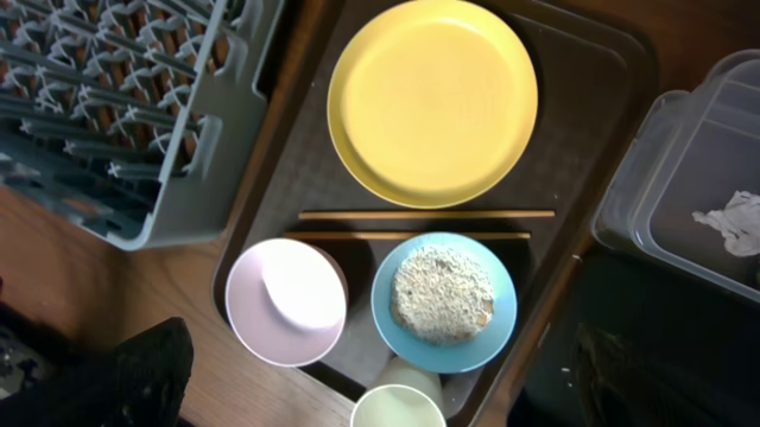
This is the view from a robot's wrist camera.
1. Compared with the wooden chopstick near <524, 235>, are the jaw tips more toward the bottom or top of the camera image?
Bottom.
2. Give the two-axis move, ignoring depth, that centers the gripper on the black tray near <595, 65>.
18.6 cm right, then 4.9 cm up.
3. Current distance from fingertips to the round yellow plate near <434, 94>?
About 30.5 cm.
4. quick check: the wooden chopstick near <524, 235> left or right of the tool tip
Right.
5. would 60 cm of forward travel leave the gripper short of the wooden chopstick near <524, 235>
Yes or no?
No.
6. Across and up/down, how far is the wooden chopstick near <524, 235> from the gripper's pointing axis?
13.1 cm right, then 9.2 cm down.
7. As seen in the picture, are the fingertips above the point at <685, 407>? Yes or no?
Yes.
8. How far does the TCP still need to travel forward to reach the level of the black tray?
About 28.1 cm.
